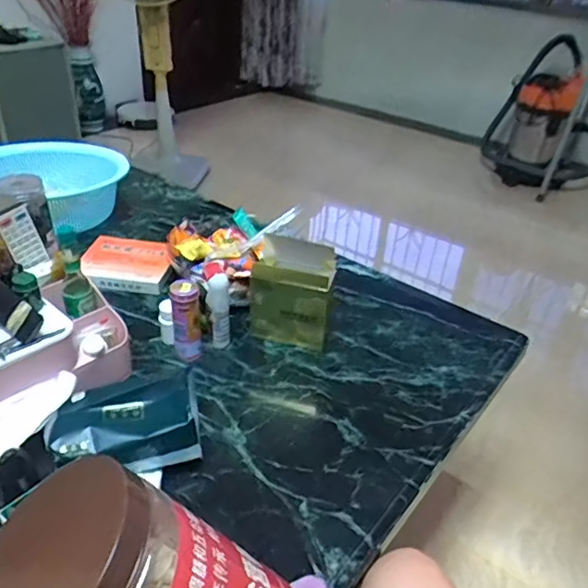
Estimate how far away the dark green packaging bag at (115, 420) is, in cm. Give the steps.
Opposite edges: (48, 436), (198, 416)
Actual size: about 17.5 cm
Apparent size = sqrt((198 - 48)^2 + (436 - 416)^2) = 151 px
Focal length: about 550 px
Distance = focal length * actual size / apparent size = 550 * 17.5 / 151 = 63.7 cm
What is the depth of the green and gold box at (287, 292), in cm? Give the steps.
Opposite edges: (298, 238), (279, 343)
Actual size: about 16.0 cm
Apparent size = sqrt((298 - 279)^2 + (343 - 238)^2) = 107 px
Distance = focal length * actual size / apparent size = 550 * 16.0 / 107 = 82.2 cm
